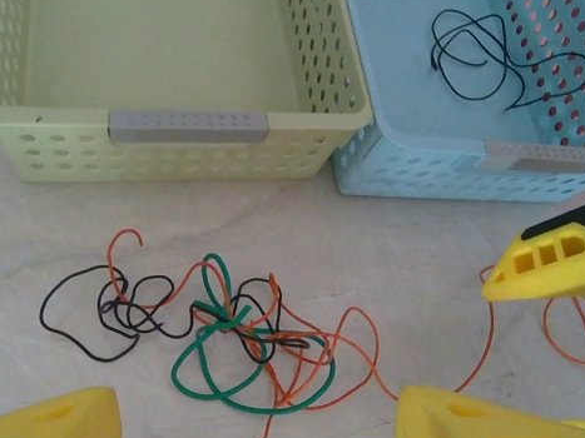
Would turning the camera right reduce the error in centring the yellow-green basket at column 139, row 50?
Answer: No.
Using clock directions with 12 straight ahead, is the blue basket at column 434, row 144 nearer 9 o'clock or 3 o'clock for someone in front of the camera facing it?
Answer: 9 o'clock.
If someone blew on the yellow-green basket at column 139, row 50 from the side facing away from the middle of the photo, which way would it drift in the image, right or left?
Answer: Right.
